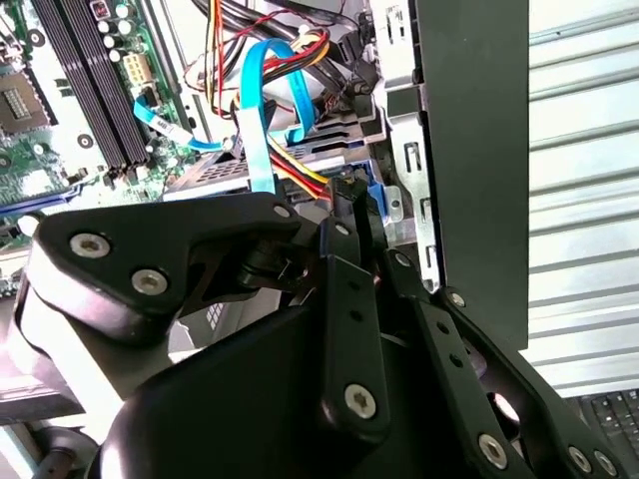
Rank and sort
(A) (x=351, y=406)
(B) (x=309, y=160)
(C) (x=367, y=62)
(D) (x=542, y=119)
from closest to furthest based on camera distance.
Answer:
(A) (x=351, y=406) → (B) (x=309, y=160) → (C) (x=367, y=62) → (D) (x=542, y=119)

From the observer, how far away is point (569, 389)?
43.1cm

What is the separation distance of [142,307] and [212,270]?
0.110 ft

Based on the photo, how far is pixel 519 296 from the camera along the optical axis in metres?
0.17

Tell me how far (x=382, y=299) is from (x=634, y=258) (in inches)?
14.29

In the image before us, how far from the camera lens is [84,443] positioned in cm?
48.7

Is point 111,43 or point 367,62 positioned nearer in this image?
point 367,62

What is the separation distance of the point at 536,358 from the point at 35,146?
1.659 feet

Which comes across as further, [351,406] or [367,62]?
[367,62]

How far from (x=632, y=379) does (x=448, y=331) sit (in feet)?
1.53

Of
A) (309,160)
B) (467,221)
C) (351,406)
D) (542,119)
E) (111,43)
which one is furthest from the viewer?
(542,119)

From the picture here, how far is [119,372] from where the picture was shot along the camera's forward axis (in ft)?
0.21

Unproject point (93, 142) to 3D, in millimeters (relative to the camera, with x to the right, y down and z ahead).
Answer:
(-176, -75, 307)

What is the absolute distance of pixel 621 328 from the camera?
393 millimetres

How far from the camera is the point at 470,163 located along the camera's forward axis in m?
0.15

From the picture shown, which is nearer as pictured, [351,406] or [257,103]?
[351,406]

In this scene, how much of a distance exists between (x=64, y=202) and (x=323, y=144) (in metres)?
0.24

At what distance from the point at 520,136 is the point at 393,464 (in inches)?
4.83

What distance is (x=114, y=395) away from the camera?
62 mm

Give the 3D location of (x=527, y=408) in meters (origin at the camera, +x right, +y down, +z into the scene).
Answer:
(0.049, 0.040, 0.092)

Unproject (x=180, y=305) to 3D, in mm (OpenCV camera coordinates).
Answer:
(-25, 12, 70)

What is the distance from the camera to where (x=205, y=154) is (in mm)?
305

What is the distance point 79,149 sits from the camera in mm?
310
